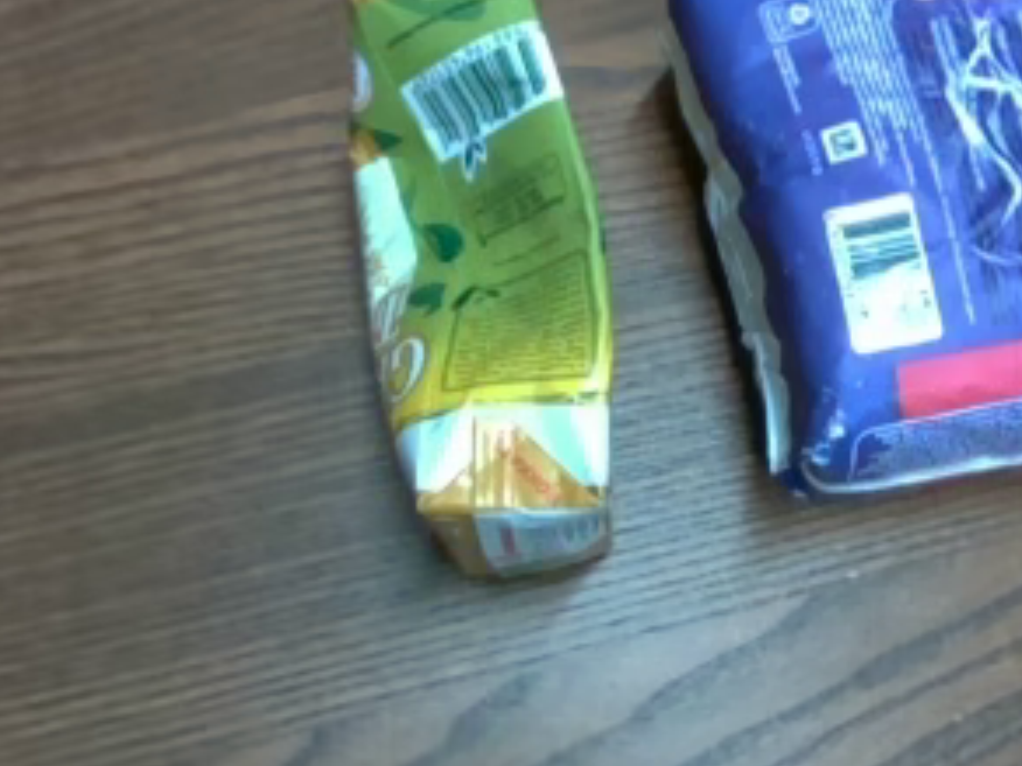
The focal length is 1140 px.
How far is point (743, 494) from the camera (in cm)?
28.1
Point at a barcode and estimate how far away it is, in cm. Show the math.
Position in the image: (495, 82)
Edges: (421, 125), (546, 49)
Apparent span = sqrt((546 - 421)^2 + (125 - 49)^2) = 146 px
Physical span ≈ 3.3 cm
Depth = focal length * physical span / apparent span = 1140 * 3.3 / 146 = 25.8 cm
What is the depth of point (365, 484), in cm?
27.7
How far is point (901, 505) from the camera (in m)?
0.283
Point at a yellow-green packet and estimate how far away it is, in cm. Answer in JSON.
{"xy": [477, 204], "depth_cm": 25.0}
